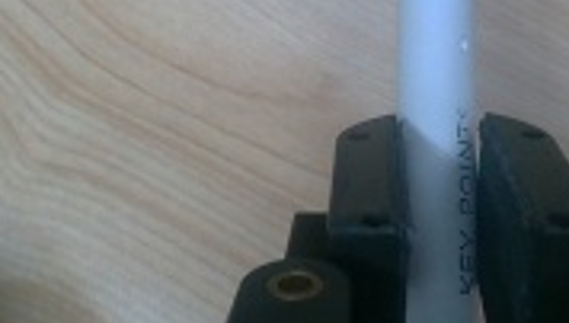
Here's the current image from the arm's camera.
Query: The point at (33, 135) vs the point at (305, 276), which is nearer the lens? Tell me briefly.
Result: The point at (305, 276), it seems.
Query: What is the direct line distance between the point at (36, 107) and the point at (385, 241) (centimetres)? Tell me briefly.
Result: That's roughly 11.1 centimetres.
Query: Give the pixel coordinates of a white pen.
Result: (436, 4)
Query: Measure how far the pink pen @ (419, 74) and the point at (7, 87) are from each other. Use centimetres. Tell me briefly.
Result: I can't spot any pink pen.
